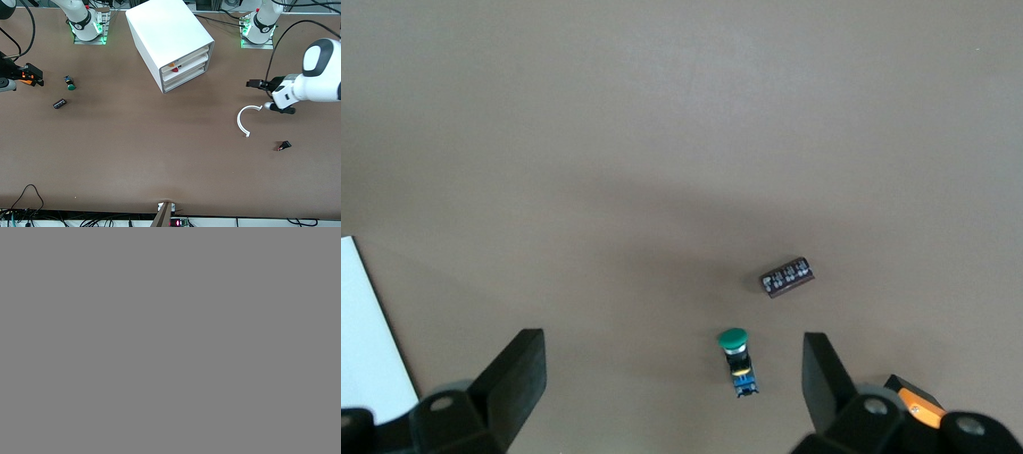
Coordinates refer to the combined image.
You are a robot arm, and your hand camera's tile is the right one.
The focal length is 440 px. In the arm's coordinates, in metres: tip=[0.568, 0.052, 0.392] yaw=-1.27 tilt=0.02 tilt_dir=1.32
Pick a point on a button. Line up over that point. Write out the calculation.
Button: at (735, 357)
Where the gripper would land: (701, 198)
Gap right in the image ≈ 0.041 m
Gap up in the image ≈ -0.199 m
Image right, in the arm's axes = (cos(yaw), sin(yaw)) = (cos(-1.27), sin(-1.27)) = (0.296, -0.955)
Image up, in the arm's axes = (-sin(yaw), cos(yaw)) = (0.955, 0.296)
Move = gap right × image right + gap up × image up = 0.041 × (0.296, -0.955) + (-0.199) × (0.955, 0.296) = (-0.178, -0.098) m
Target = tip + move = (0.568, 0.052) + (-0.178, -0.098) = (0.390, -0.046) m
Length of the move = √((-0.178)² + (-0.098)²) = 0.203 m
Lined up before the move (within 0.02 m)? 0.203 ≥ 0.02, so no
